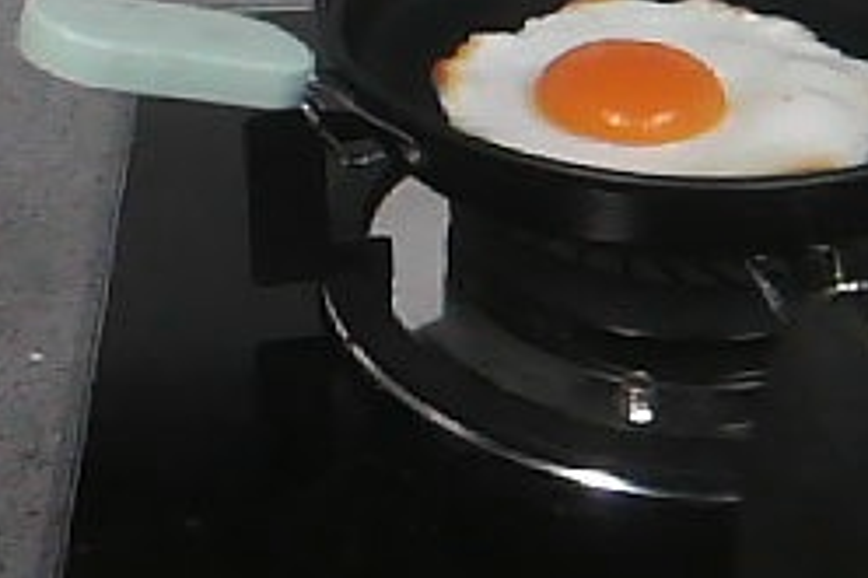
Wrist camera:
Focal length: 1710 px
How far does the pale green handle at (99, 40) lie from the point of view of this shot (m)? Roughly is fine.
Approx. 0.34 m.

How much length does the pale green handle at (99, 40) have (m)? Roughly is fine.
Approx. 0.06 m.

